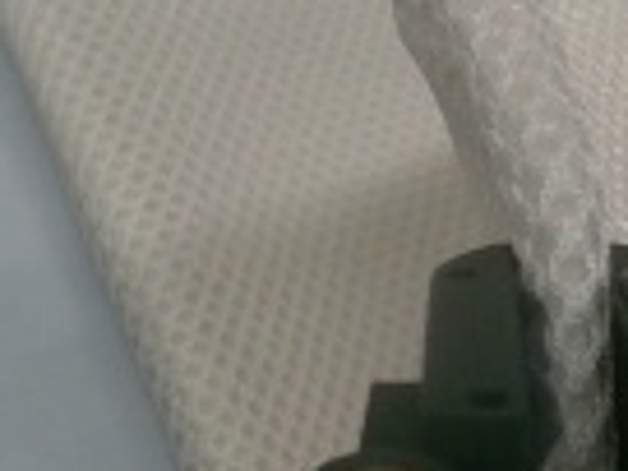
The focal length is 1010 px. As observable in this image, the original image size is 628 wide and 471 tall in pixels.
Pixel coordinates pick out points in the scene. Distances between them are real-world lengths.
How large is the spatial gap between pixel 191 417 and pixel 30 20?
8.8 cm

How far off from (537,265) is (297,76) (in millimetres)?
126

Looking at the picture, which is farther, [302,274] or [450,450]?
[302,274]

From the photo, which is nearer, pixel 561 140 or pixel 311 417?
pixel 561 140

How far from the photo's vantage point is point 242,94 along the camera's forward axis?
0.21 metres

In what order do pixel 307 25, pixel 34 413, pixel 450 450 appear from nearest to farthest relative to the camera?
pixel 450 450 → pixel 34 413 → pixel 307 25

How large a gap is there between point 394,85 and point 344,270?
0.159 ft

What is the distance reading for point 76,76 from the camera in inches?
7.99

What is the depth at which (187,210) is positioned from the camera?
192 millimetres

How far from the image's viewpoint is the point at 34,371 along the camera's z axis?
6.92 inches

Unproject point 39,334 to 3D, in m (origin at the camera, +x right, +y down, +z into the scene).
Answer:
(-0.046, 0.017, 0.179)

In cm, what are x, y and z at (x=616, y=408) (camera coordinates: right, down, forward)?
(2.9, 1.7, 9.3)

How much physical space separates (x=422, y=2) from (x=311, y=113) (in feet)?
0.31

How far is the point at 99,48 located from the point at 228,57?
25mm

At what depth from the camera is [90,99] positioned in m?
0.20

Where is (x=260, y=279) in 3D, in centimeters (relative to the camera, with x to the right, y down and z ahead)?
(-0.9, 0.8, 18.7)

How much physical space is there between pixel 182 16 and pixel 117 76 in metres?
0.02

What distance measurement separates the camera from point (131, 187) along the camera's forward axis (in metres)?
0.19

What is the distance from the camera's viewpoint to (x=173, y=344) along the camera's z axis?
0.582 ft

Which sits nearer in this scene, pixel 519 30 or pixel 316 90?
pixel 519 30

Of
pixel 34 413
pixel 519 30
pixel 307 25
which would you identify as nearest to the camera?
pixel 519 30

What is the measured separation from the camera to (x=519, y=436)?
0.250 ft

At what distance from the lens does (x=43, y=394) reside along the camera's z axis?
174 mm
